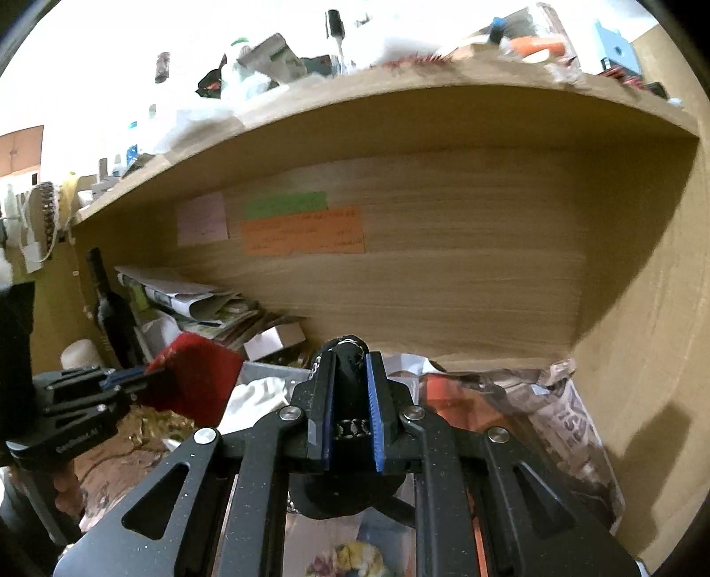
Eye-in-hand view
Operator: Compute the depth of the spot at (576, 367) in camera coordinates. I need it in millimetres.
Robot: I'd say 272 mm.
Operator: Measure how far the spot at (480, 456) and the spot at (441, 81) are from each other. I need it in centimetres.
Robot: Roughly 14.9 cm in a straight line.
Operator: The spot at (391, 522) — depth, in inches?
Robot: Its depth is about 7.3 in.
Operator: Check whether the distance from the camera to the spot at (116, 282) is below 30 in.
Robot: Yes.
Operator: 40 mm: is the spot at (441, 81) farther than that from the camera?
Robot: Yes.
